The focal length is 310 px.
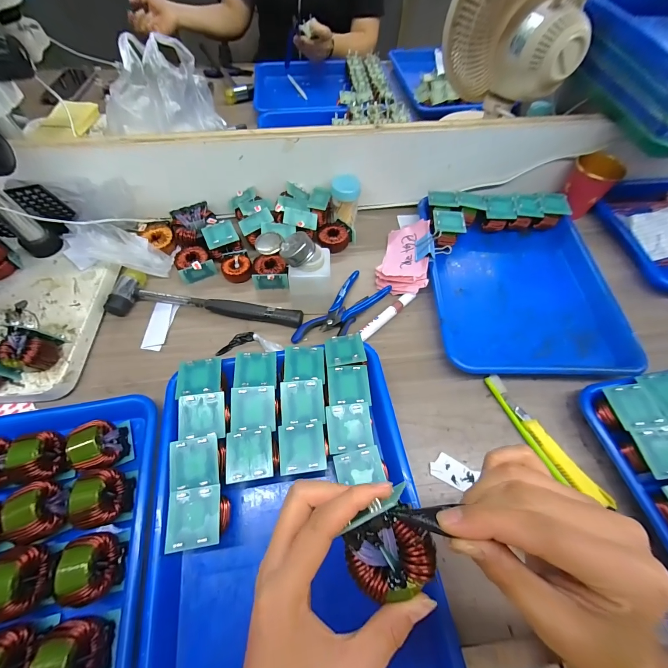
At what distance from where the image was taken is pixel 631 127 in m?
0.450

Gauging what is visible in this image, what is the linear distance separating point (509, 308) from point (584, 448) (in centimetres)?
20.1

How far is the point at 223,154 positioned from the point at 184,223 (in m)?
0.119

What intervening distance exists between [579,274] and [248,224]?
1.687 ft

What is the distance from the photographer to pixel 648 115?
41.9 centimetres

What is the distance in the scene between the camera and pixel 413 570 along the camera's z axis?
15.6cm

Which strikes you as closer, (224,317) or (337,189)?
(224,317)

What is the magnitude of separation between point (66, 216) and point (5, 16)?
289 millimetres

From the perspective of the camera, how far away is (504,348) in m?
0.420

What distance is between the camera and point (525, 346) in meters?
0.426

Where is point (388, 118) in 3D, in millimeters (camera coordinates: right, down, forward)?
(115, -453, 645)

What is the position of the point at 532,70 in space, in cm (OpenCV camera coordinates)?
(29.6, -39.3, 45.8)

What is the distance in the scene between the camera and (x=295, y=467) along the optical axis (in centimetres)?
29.2

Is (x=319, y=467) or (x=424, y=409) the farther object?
(x=424, y=409)

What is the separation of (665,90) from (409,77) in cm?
57.8

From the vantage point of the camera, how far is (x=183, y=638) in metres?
0.267

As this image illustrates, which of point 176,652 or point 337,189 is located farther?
point 337,189

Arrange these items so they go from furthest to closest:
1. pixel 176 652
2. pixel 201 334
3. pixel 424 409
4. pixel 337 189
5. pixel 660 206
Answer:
pixel 660 206, pixel 337 189, pixel 201 334, pixel 424 409, pixel 176 652

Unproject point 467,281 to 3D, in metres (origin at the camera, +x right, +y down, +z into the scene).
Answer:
(0.207, -0.081, 0.476)

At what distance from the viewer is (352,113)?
2.152ft

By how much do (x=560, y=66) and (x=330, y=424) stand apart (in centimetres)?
60.0

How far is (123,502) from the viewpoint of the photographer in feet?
0.992

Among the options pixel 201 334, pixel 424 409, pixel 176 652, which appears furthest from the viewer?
pixel 201 334
